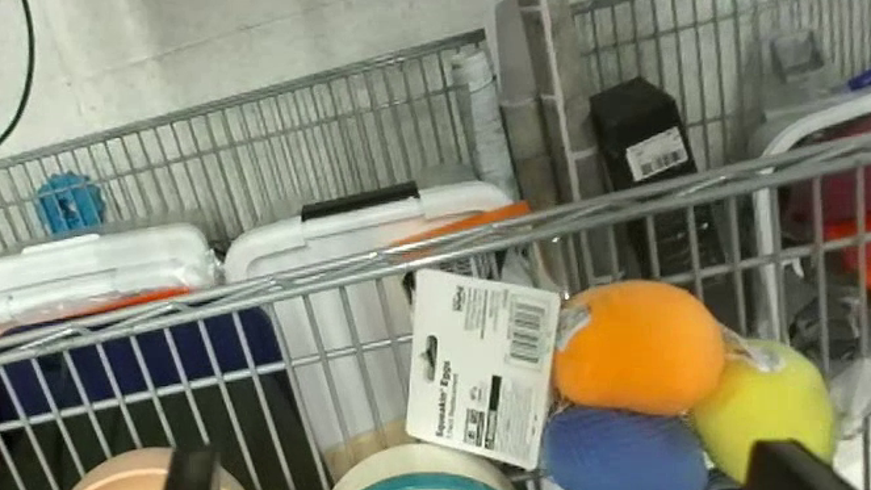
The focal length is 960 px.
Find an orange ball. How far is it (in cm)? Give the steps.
Location: (639, 360)
Edges: (561, 336), (724, 356)
Span in the image = sqrt((724 - 561)^2 + (356 - 336)^2) = 164 px
Real span ≈ 7.7 cm
Depth = focal length * real span / span in the image = 960 * 7.7 / 164 = 45.1 cm
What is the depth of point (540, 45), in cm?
96.6
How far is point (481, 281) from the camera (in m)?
0.486
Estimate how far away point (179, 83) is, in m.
1.164
